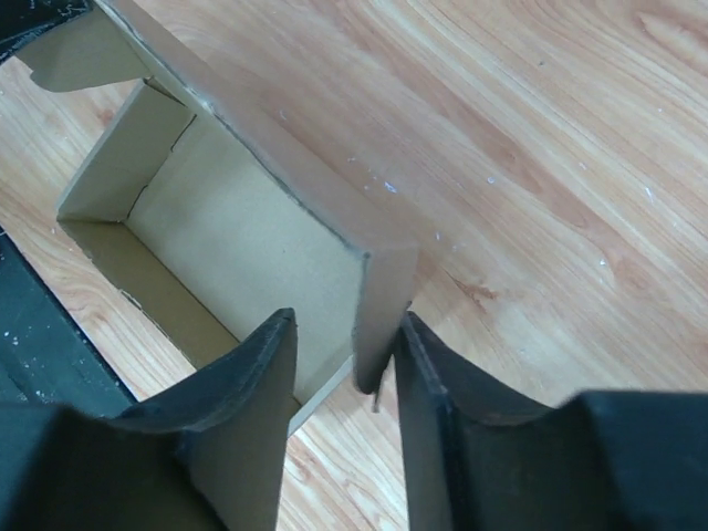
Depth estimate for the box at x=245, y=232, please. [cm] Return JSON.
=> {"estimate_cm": 28.7}
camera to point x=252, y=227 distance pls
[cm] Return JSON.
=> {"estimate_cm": 28.6}
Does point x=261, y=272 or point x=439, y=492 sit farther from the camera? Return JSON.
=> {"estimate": "point x=261, y=272"}
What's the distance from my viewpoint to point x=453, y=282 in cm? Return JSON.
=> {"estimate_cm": 25.7}
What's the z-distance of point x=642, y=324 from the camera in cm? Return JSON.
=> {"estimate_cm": 23.5}
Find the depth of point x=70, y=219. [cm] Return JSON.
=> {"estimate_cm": 28.2}
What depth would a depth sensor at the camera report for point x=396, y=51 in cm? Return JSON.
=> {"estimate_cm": 26.4}
